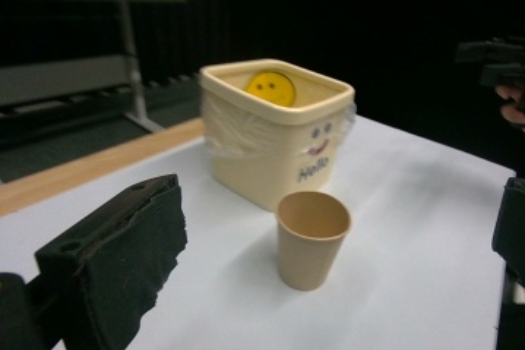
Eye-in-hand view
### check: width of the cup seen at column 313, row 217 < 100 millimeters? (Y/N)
Y.

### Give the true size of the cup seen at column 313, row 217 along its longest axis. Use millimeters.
About 98 millimeters.

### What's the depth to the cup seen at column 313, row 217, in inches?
About 13.6 inches.

